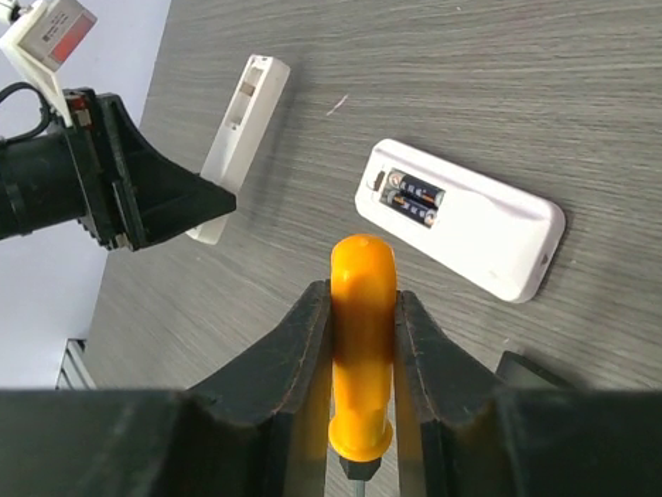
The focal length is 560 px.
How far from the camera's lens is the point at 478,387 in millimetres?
79

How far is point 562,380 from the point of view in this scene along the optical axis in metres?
0.234

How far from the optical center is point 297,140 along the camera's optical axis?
16.88 inches

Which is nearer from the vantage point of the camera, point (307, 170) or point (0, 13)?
point (0, 13)

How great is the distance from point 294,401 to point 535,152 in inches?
8.83

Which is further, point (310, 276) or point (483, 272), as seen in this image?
point (310, 276)

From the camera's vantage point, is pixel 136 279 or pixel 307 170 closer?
pixel 307 170

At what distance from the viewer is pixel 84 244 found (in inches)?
31.65

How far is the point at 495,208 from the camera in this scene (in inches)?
9.91

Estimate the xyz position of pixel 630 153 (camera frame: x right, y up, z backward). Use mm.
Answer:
(127, 40, -224)

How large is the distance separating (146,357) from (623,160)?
0.512 m

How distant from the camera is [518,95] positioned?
272 millimetres

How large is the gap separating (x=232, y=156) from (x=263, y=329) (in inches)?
5.20

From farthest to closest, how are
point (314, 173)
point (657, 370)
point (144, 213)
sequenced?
1. point (314, 173)
2. point (144, 213)
3. point (657, 370)

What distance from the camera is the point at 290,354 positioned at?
0.096 m

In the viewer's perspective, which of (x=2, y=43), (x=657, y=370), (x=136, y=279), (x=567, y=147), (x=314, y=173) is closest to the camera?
(x=657, y=370)

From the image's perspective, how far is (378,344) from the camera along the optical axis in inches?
5.32

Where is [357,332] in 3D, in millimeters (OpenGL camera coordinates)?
(6, -20, -133)

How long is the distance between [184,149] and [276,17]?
0.610 feet

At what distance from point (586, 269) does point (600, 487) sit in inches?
8.85

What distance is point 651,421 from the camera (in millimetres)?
31

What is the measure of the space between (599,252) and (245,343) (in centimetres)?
29.2

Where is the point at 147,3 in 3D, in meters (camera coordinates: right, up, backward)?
(-0.247, 0.331, -0.754)
